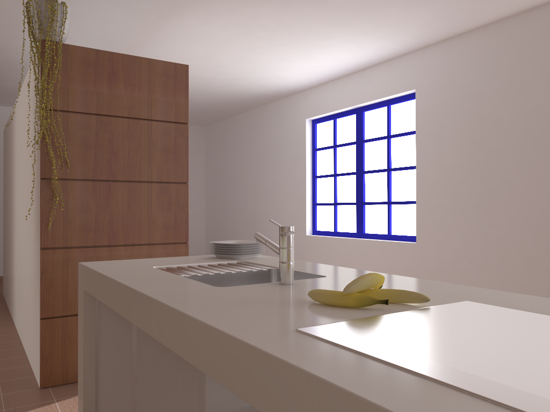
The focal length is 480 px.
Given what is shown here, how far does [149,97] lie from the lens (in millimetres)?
3061

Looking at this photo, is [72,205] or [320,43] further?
[320,43]

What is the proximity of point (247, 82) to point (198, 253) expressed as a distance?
3728 millimetres

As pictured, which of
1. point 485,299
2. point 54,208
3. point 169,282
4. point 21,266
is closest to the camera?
point 485,299

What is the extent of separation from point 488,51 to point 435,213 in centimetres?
139

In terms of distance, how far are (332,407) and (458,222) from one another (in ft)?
12.3

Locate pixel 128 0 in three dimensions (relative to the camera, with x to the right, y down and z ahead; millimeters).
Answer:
(-1029, -1447, 3347)

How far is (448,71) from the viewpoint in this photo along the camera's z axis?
4.12 m

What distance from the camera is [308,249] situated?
5825 millimetres

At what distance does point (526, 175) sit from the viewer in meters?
3.54

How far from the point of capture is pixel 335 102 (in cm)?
540

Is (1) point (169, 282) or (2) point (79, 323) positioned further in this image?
(2) point (79, 323)

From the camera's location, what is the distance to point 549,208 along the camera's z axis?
3.40 meters

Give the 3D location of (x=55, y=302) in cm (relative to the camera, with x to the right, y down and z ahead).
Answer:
(-127, 56, 275)

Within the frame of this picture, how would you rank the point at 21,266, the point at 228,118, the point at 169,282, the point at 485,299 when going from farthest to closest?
the point at 228,118
the point at 21,266
the point at 169,282
the point at 485,299

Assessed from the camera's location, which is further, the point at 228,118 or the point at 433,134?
the point at 228,118

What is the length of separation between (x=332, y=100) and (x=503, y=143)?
219 centimetres

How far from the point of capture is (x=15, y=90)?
19.2ft

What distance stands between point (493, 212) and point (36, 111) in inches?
130

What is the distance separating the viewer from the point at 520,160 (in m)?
3.58

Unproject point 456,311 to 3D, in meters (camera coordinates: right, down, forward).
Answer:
(0.38, 0.22, 1.00)

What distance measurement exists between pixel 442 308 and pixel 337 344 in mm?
369

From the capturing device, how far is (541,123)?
345 centimetres
